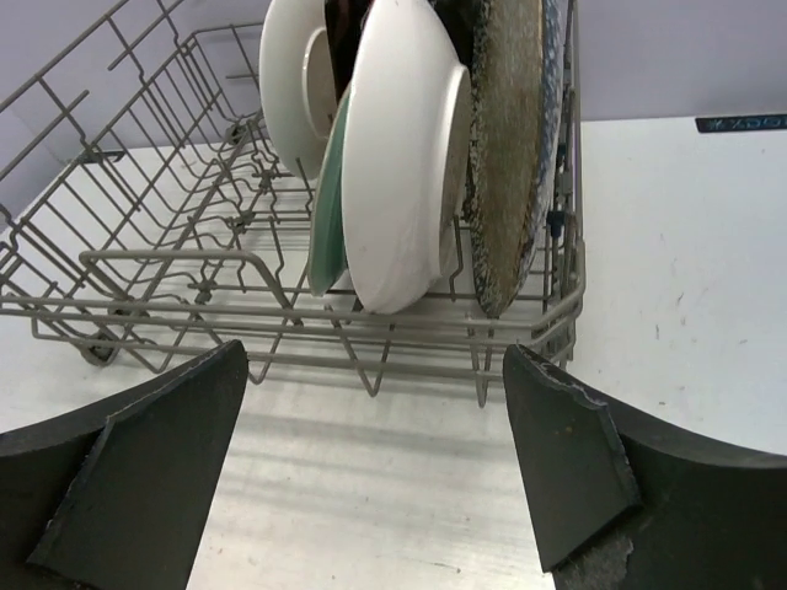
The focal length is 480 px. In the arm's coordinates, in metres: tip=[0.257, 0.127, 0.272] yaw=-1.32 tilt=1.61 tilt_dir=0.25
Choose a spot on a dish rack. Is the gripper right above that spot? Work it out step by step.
Dish rack: at (154, 255)
Going straight down, the gripper lands at: (461, 560)
Gap right in the picture ≈ -0.150 m
Gap up in the picture ≈ 0.122 m
Picture right, in the arm's axes = (cos(yaw), sin(yaw)) = (cos(-1.32), sin(-1.32)) = (0.248, -0.969)
Picture up, in the arm's axes = (-sin(yaw), cos(yaw)) = (0.969, 0.248)
Move = gap right * picture right + gap up * picture up = -0.150 * (0.248, -0.969) + 0.122 * (0.969, 0.248) = (0.081, 0.176) m
Target = tip + move = (0.257, 0.127) + (0.081, 0.176) = (0.338, 0.303) m
Length of the move = sqrt(0.081^2 + 0.176^2) = 0.194 m
Lined up (within 0.02 m)? 0.194 >= 0.02, so no
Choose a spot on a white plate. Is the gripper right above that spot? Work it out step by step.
White plate: at (296, 74)
Going straight down, the gripper lands at: (461, 560)
Gap right in the picture ≈ -0.105 m
Gap up in the picture ≈ 0.383 m
Picture right, in the arm's axes = (cos(yaw), sin(yaw)) = (cos(-1.32), sin(-1.32)) = (0.248, -0.969)
Picture up, in the arm's axes = (-sin(yaw), cos(yaw)) = (0.969, 0.248)
Move = gap right * picture right + gap up * picture up = -0.105 * (0.248, -0.969) + 0.383 * (0.969, 0.248) = (0.345, 0.197) m
Target = tip + move = (0.257, 0.127) + (0.345, 0.197) = (0.602, 0.324) m
Length of the move = sqrt(0.345^2 + 0.197^2) = 0.397 m
Lined up (within 0.02 m)? 0.397 >= 0.02, so no
